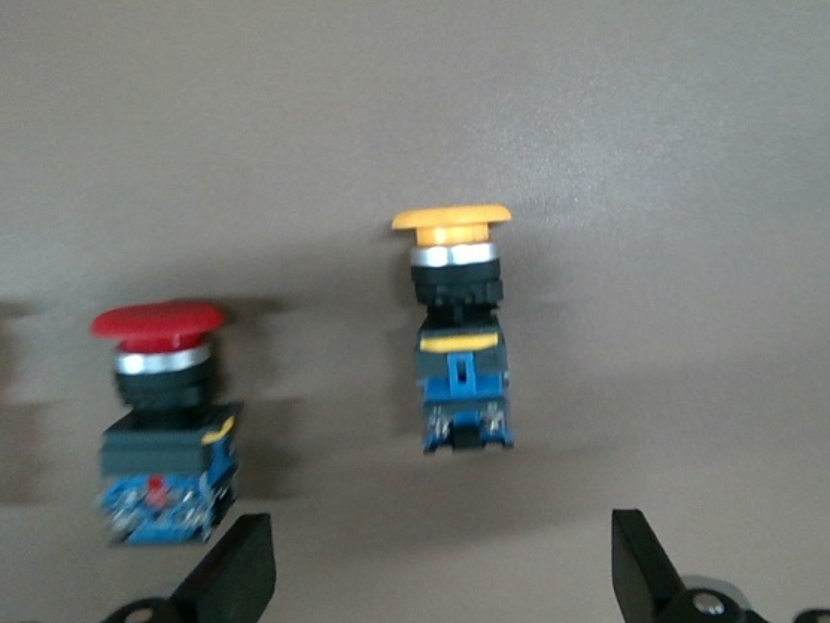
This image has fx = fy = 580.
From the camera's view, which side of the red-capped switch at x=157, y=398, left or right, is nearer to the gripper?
right

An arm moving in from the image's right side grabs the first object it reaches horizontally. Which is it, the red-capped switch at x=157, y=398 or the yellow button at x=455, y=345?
the yellow button

